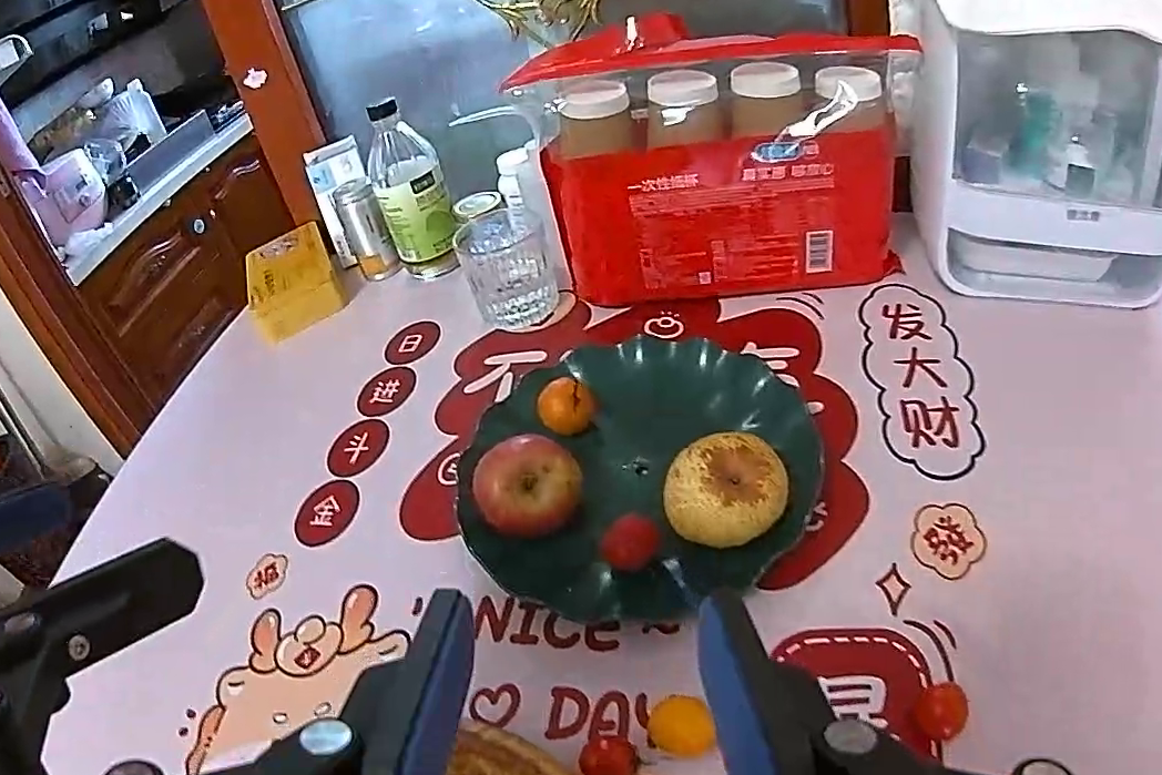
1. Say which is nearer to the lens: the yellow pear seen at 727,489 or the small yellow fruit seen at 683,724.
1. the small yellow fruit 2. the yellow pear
1.
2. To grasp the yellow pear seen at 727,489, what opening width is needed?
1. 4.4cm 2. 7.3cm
2.
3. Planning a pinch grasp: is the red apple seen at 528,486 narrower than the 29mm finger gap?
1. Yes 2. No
2.
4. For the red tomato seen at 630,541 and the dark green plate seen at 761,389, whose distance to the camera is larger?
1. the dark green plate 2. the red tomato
1.
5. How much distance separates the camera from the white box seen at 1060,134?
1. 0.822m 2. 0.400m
2.
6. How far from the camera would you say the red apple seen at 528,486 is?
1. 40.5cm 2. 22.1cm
1.
